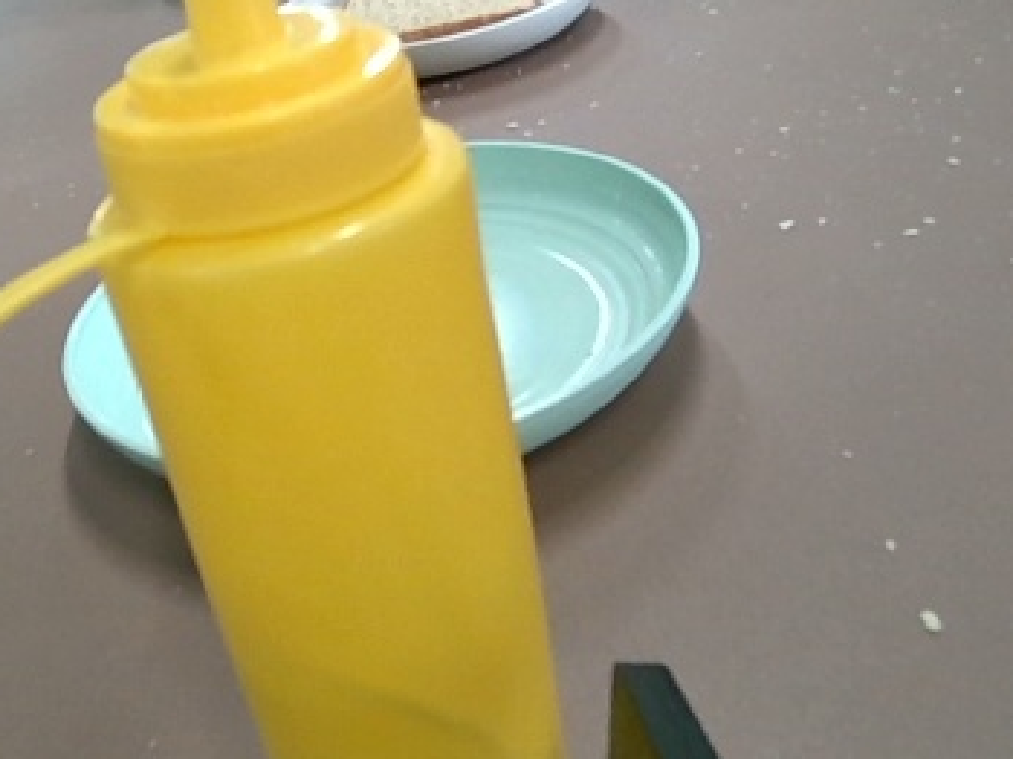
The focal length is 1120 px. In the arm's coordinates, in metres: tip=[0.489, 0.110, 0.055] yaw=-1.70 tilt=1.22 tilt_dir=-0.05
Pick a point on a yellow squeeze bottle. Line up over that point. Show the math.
Yellow squeeze bottle: at (308, 302)
Where the gripper would land: (295, 685)
Offset right in the picture ≈ 0.020 m
Offset up in the picture ≈ -0.011 m (measured in the arm's xy plane; from this camera angle, the point appears above the landing spot)
Picture right, in the arm's axes = (cos(yaw), sin(yaw)) = (cos(-1.70), sin(-1.70)) = (-0.129, -0.992)
Picture up, in the arm's axes = (-sin(yaw), cos(yaw)) = (0.992, -0.129)
Move = offset right * picture right + offset up * picture up = 0.020 * (-0.129, -0.992) + (-0.011) * (0.992, -0.129) = (-0.013, -0.018) m
Target = tip + move = (0.489, 0.110) + (-0.013, -0.018) = (0.476, 0.092) m
Distance to move = sqrt((-0.013)^2 + (-0.018)^2) = 0.022 m
Lined up already (within 0.02 m)? 0.022 >= 0.02, so no
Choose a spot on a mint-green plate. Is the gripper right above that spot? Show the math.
Mint-green plate: at (588, 241)
Where the gripper would land: (295, 685)
Offset right in the picture ≈ 0.077 m
Offset up in the picture ≈ 0.221 m
Picture right, in the arm's axes = (cos(yaw), sin(yaw)) = (cos(-1.70), sin(-1.70)) = (-0.129, -0.992)
Picture up, in the arm's axes = (-sin(yaw), cos(yaw)) = (0.992, -0.129)
Move = offset right * picture right + offset up * picture up = 0.077 * (-0.129, -0.992) + 0.221 * (0.992, -0.129) = (0.209, -0.105) m
Target = tip + move = (0.489, 0.110) + (0.209, -0.105) = (0.698, 0.005) m
Distance to move = sqrt(0.209^2 + (-0.105)^2) = 0.234 m
Lined up (within 0.02 m)? 0.234 >= 0.02, so no
